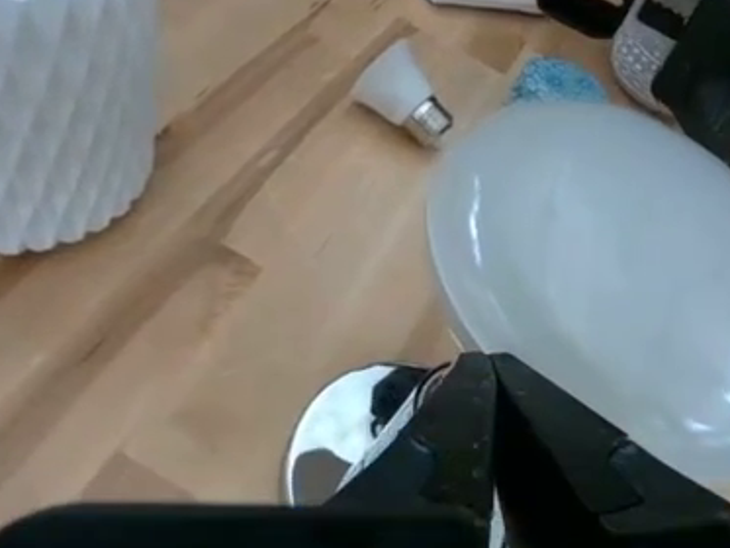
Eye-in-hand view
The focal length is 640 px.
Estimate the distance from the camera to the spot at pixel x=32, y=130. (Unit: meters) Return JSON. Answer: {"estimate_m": 0.217}
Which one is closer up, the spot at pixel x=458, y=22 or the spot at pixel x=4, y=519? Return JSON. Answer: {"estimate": "spot at pixel x=4, y=519"}
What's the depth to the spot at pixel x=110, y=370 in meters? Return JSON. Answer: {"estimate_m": 0.253}
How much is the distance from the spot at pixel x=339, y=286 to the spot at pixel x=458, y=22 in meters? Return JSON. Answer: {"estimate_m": 0.264}
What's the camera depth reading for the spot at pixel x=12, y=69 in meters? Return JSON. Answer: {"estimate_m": 0.195}
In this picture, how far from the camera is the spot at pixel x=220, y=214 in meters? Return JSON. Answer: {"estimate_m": 0.309}
